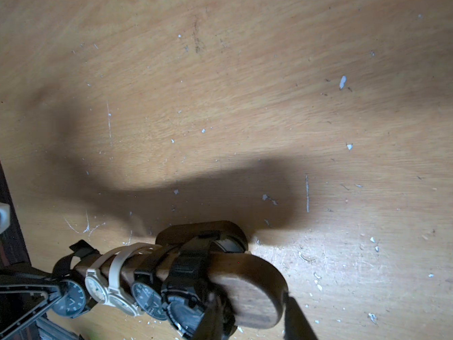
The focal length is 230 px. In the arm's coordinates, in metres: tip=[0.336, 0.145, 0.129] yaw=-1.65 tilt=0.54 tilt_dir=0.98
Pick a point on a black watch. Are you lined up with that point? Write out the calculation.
Black watch: at (147, 286)
Spot straight below the gripper: (312, 216)
Gap right in the image ≈ -0.102 m
Gap up in the image ≈ -0.041 m
Image right, in the arm's axes = (cos(yaw), sin(yaw)) = (cos(-1.65), sin(-1.65)) = (-0.079, -0.997)
Image up, in the arm's axes = (-sin(yaw), cos(yaw)) = (0.997, -0.079)
Move = gap right * image right + gap up * image up = -0.102 * (-0.079, -0.997) + (-0.041) * (0.997, -0.079) = (-0.033, 0.105) m
Goal = tip + move = (0.336, 0.145) + (-0.033, 0.105) = (0.303, 0.250) m
Length of the move = sqrt((-0.033)^2 + 0.105^2) = 0.110 m
Lined up (within 0.02 m)? 0.110 >= 0.02, so no
